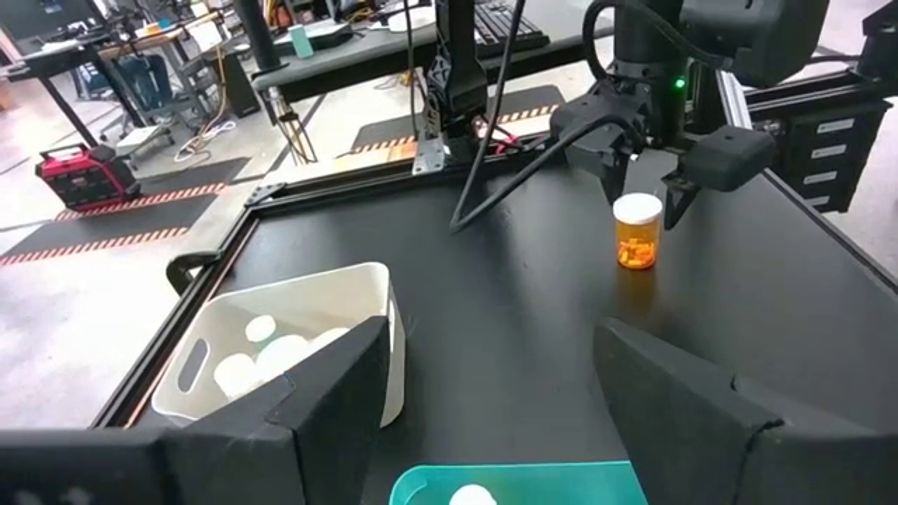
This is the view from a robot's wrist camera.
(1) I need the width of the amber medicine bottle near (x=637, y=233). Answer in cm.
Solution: 4.3 cm
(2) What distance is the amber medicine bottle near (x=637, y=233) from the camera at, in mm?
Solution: 447 mm
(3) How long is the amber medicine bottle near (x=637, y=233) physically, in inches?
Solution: 3.2 in
